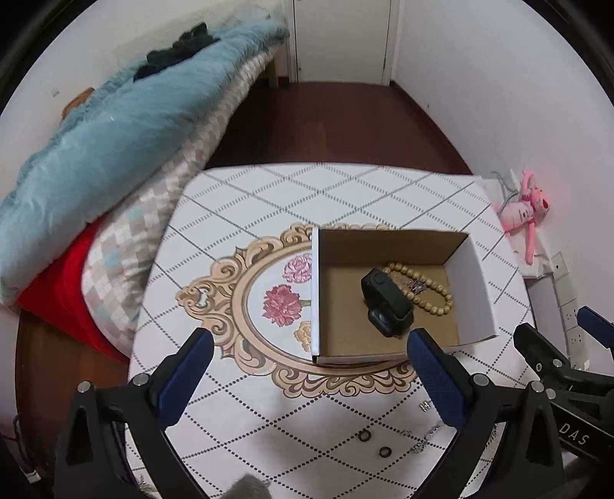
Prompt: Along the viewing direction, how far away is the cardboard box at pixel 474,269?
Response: About 20.3 cm.

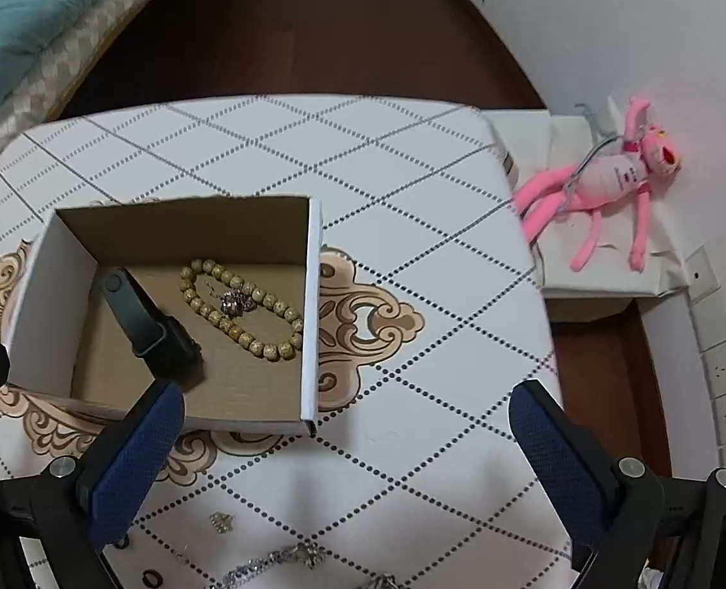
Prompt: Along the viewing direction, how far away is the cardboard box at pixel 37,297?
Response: About 17.3 cm.

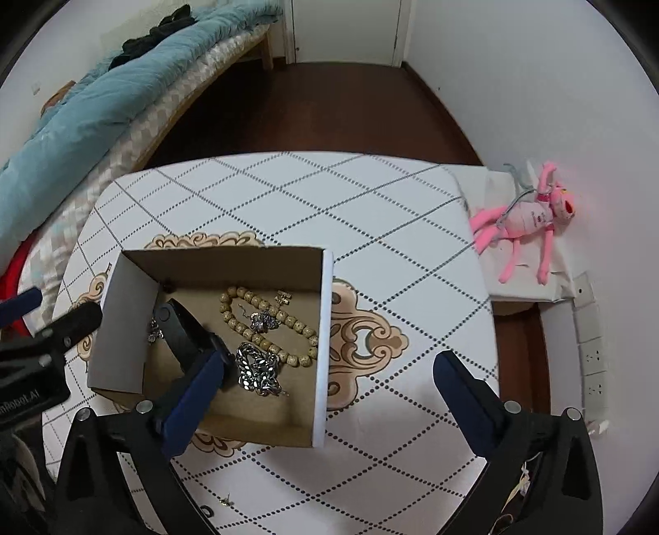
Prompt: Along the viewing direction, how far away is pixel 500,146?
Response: About 67.0 cm.

